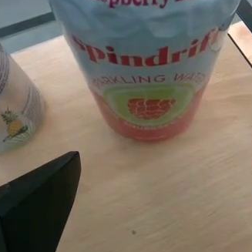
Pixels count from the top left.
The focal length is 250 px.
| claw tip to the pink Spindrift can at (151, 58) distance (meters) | 0.050 |
